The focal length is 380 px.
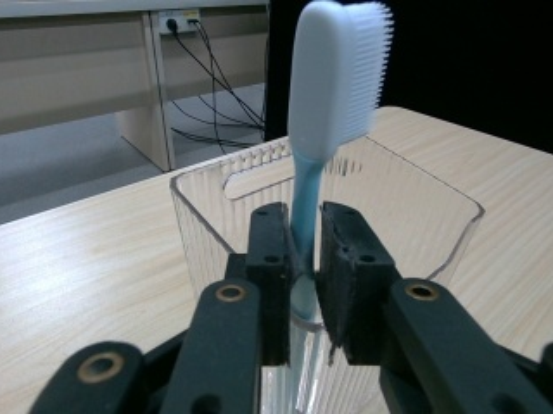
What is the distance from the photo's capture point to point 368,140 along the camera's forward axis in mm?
198

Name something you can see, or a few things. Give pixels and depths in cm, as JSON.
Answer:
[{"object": "toothbrush", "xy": [339, 78], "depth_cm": 7.4}, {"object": "cup", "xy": [425, 214], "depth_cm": 18.3}]

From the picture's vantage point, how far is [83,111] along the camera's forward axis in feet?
3.72

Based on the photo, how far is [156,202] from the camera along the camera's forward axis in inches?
13.35

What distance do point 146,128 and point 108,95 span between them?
0.23 m

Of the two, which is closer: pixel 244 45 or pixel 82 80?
pixel 82 80

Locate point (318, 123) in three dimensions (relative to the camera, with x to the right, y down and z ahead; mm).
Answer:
(9, -18, 80)

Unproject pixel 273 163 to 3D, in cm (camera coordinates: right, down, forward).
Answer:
(-0.1, -2.2, 18.5)

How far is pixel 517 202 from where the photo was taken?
0.36 meters

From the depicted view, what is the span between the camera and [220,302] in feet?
0.22

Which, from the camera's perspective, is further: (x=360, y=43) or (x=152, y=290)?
(x=152, y=290)

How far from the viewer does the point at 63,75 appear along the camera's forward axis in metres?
1.05

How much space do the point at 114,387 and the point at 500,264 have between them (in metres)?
0.31

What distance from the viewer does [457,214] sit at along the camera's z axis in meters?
0.17

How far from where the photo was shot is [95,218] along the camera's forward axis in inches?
12.45

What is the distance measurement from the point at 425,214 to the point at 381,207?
0.03m

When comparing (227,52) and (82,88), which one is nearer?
(82,88)

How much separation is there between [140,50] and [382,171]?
3.834 feet
